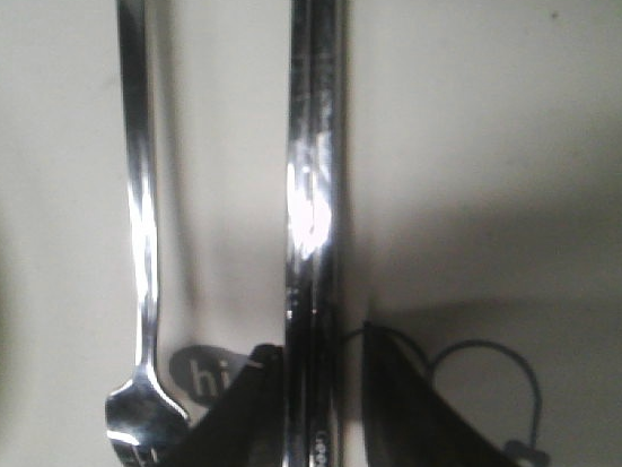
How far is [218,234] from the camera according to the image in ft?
0.430

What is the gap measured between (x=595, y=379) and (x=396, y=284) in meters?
0.043

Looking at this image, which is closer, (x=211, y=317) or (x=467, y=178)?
(x=467, y=178)

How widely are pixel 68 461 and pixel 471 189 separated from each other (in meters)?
0.141

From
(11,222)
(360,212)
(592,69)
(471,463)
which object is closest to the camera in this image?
(471,463)

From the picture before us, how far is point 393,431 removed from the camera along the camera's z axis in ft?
0.297

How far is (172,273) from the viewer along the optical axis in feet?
0.453

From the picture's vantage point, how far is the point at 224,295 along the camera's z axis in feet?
0.442

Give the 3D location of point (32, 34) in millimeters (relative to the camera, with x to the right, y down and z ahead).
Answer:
(-66, -47, 134)

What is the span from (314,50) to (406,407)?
69mm

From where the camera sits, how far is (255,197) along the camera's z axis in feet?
0.411

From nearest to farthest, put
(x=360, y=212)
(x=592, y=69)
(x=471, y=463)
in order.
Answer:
(x=471, y=463) < (x=592, y=69) < (x=360, y=212)

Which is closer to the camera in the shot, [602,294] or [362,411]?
[602,294]

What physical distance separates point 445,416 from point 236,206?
67 mm

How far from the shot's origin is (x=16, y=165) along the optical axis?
145 mm

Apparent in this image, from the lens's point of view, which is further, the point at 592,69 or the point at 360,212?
the point at 360,212

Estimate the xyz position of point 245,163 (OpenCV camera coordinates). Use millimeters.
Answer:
(-15, -16, 124)

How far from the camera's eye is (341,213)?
11.9 centimetres

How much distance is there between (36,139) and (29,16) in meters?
0.029

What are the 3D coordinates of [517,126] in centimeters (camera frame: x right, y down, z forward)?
(3.9, -2.0, 10.4)

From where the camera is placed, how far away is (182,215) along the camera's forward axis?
133mm

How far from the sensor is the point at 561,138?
102 mm

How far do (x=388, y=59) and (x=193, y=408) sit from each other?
9.9 centimetres
